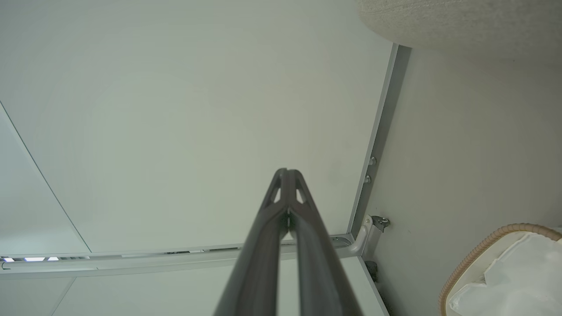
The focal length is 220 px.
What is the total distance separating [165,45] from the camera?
1.942 feet

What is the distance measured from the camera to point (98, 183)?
77.8 cm

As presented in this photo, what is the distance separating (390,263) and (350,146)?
0.51m

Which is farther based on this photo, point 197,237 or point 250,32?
point 197,237

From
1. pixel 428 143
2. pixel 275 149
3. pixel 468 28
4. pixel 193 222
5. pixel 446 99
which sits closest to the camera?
pixel 468 28

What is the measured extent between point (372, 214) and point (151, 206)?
0.97 m

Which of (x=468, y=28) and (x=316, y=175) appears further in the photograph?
(x=316, y=175)

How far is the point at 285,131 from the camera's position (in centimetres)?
77.6

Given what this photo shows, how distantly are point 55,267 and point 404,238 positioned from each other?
1.47 meters

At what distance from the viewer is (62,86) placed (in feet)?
1.95

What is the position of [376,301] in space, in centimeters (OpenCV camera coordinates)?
(36.5, 49.3, 80.9)

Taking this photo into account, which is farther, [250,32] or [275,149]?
[275,149]

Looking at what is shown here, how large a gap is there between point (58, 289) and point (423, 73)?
5.204 ft

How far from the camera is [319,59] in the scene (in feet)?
2.17

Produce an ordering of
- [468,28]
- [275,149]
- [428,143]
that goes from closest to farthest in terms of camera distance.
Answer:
1. [468,28]
2. [428,143]
3. [275,149]

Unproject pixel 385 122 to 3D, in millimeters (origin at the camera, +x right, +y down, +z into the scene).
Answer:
(427, -207, 886)

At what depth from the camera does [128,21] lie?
0.54 metres

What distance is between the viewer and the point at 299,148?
2.693 feet

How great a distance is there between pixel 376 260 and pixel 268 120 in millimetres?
801

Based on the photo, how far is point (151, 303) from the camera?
2.685ft

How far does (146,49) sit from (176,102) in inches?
6.04

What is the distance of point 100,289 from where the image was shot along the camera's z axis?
84.4cm

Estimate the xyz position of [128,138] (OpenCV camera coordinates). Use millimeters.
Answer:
(-504, -111, 707)
